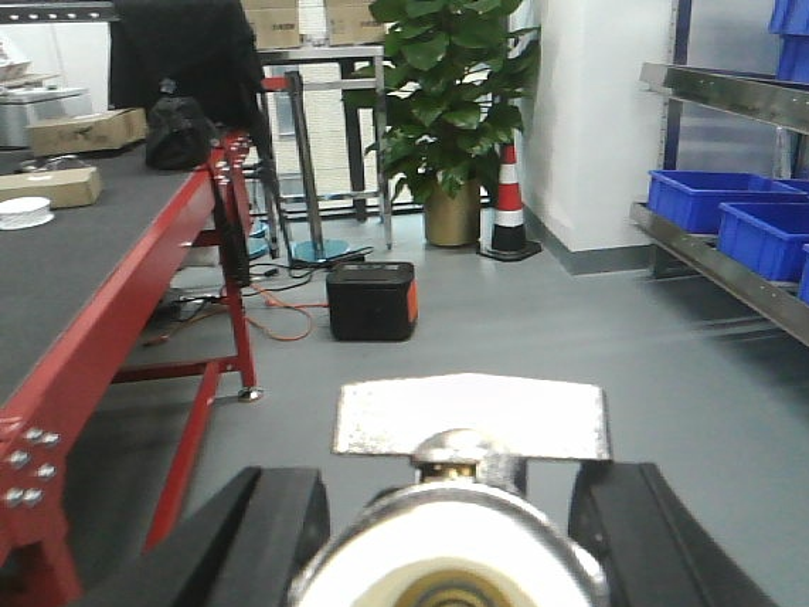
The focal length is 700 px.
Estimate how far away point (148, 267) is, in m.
1.25
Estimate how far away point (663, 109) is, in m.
2.81
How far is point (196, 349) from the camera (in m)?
2.57
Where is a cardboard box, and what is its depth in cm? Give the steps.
Location: (118, 128)
Opposite edges: (85, 115), (90, 151)
Size in the image = √((90 − 85)² + (151 − 115)²) = 36 px
Physical size ≈ 10.2 cm
Depth = focal length × physical size / size in the image = 700 × 10.2 / 36 = 198.3 cm
